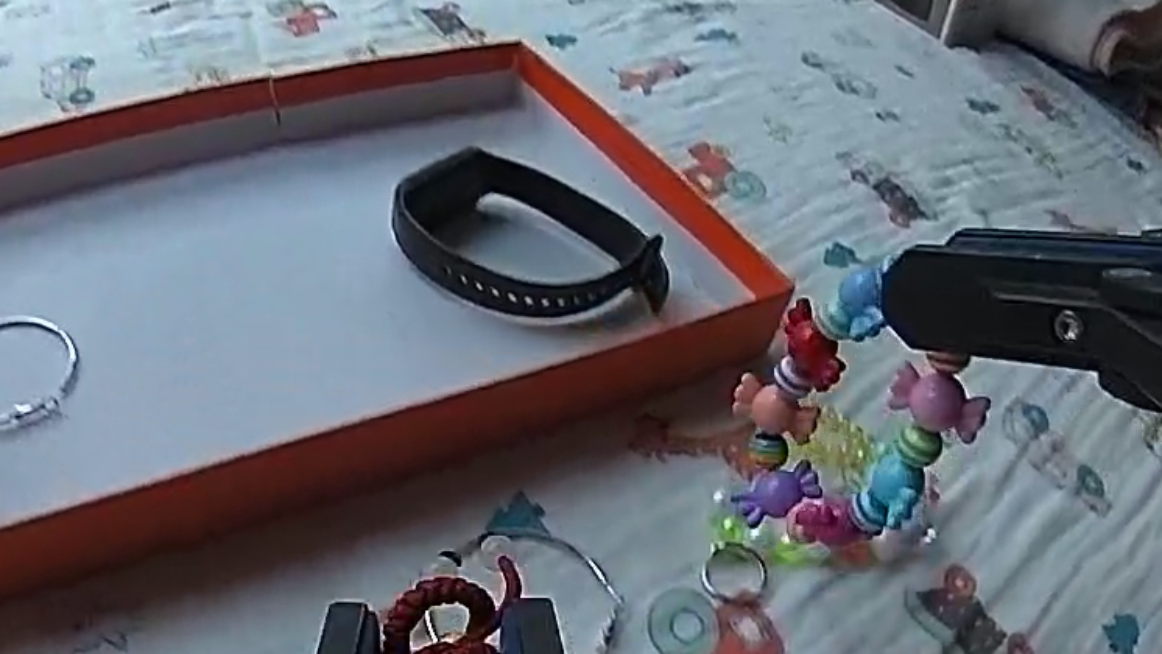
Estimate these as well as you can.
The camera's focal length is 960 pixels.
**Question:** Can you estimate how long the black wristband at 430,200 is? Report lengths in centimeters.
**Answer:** 10.0 centimeters

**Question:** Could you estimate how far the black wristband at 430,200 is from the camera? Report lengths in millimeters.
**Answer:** 340 millimeters

